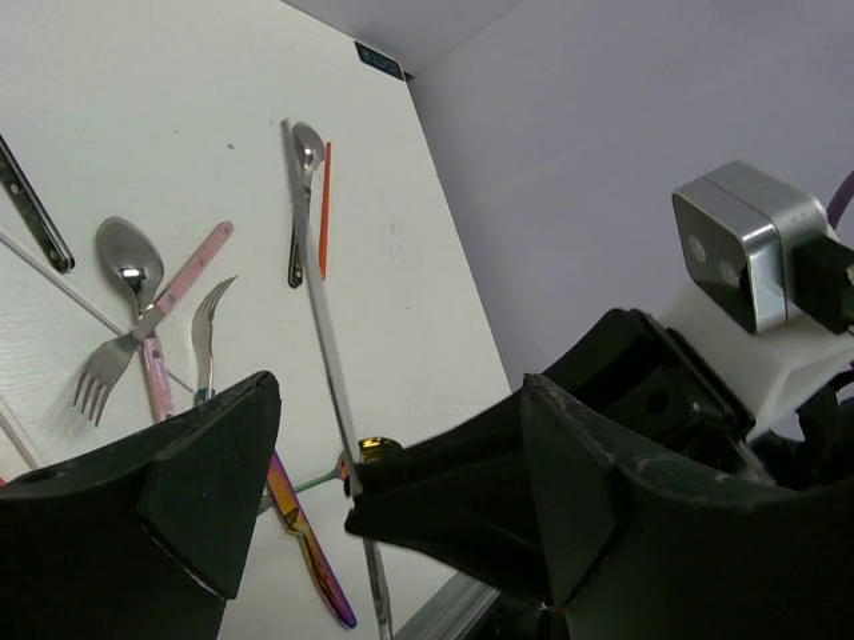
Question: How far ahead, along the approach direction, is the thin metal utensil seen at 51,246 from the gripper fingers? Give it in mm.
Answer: About 172 mm

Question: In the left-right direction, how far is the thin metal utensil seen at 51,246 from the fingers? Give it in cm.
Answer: Left by 23.5 cm

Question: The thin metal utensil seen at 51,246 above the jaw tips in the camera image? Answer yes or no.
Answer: Yes

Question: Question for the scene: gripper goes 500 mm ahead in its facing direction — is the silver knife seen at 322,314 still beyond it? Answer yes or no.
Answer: No

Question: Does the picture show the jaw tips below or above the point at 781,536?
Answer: Above

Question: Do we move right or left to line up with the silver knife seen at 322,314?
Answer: Left

